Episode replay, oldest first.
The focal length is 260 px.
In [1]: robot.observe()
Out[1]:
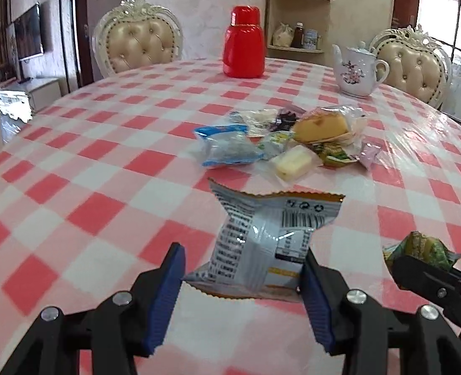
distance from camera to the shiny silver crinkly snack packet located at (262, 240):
101 millimeters.
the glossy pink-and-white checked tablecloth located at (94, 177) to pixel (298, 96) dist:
526 millimeters.
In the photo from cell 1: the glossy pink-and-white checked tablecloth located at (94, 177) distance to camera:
321 millimeters.
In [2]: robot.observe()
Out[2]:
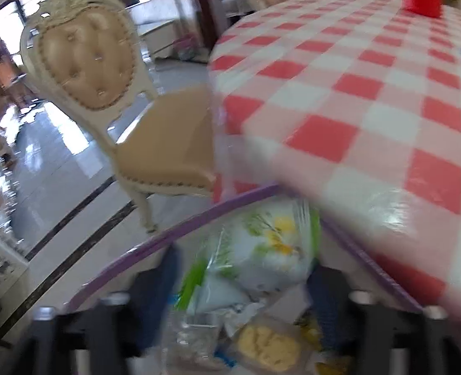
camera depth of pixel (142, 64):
964 millimeters.
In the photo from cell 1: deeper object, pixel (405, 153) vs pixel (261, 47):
Pixel (261, 47).
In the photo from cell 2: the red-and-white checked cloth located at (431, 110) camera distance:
219 millimeters.
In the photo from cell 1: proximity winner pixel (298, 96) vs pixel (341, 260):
Pixel (341, 260).
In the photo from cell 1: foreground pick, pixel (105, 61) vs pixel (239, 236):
Pixel (239, 236).
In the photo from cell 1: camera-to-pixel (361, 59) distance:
606 millimeters.
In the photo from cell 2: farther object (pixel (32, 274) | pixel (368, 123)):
Pixel (32, 274).
